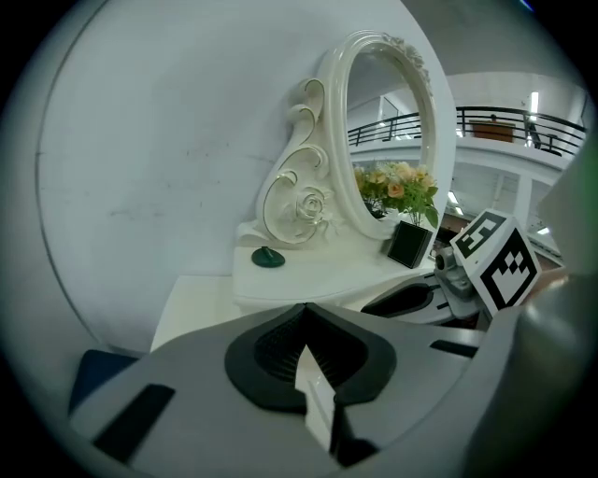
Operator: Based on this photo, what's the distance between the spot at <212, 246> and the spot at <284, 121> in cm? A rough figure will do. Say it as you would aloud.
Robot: Twenty-eight centimetres.
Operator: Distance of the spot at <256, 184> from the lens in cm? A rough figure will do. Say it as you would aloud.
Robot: Twenty-five centimetres.
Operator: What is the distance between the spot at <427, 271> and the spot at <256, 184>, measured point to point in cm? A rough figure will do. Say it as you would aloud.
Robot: Fifty-eight centimetres.
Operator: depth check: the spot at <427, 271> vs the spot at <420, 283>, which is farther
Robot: The spot at <427, 271>.
